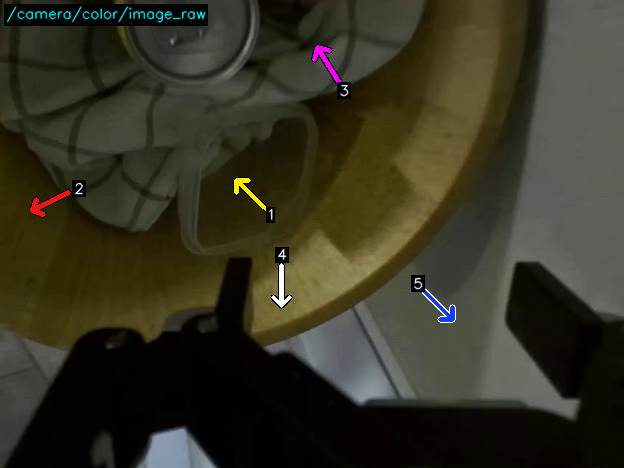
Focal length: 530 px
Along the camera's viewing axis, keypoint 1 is fourteen inches out.
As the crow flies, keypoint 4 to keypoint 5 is eight inches.
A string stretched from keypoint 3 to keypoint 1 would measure four inches.
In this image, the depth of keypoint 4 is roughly thirteen inches.
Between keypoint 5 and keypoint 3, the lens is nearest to keypoint 3.
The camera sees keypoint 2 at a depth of eleven inches.
